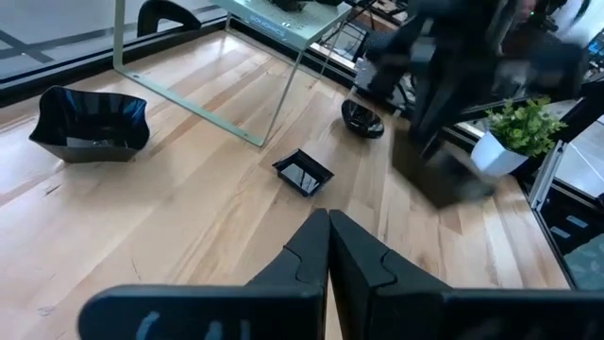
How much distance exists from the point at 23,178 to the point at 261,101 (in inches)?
12.58

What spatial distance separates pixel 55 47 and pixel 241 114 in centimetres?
201.4

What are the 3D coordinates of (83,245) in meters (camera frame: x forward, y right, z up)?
(0.236, -0.172, -0.057)

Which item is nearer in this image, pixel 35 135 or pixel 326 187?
pixel 35 135

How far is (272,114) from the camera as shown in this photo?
1.579 ft

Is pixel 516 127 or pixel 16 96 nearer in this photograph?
pixel 16 96

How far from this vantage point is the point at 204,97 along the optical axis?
44.3 centimetres

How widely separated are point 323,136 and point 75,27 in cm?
235.1

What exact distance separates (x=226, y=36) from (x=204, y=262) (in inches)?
20.43

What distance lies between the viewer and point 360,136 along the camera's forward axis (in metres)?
0.543

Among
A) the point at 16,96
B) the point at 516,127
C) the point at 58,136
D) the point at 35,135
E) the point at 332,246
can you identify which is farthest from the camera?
the point at 516,127

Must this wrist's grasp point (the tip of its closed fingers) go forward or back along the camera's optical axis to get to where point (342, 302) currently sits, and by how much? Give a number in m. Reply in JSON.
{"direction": "back", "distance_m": 0.027}

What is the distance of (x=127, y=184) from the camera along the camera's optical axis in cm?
29.0

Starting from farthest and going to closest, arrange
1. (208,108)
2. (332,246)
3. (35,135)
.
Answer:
1. (208,108)
2. (35,135)
3. (332,246)

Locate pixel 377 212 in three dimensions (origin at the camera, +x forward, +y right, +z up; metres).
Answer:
(0.409, 0.097, -0.053)

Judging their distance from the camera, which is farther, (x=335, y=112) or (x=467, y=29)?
(x=335, y=112)

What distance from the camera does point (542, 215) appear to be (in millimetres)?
602

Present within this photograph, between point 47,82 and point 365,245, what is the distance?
1.336 feet

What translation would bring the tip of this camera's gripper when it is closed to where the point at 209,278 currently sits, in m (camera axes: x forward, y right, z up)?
(0.147, -0.089, -0.070)

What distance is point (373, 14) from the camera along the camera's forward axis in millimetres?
1570

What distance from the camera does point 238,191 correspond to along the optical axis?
340 mm

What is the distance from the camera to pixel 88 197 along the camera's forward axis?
0.870 feet

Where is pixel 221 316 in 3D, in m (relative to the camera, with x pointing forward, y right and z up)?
(0.035, -0.010, -0.017)

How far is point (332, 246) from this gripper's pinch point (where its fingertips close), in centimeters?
2.4

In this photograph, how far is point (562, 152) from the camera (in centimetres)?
61.4

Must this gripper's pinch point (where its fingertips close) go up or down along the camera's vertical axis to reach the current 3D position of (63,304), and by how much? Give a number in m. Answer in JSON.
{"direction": "down", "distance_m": 0.070}
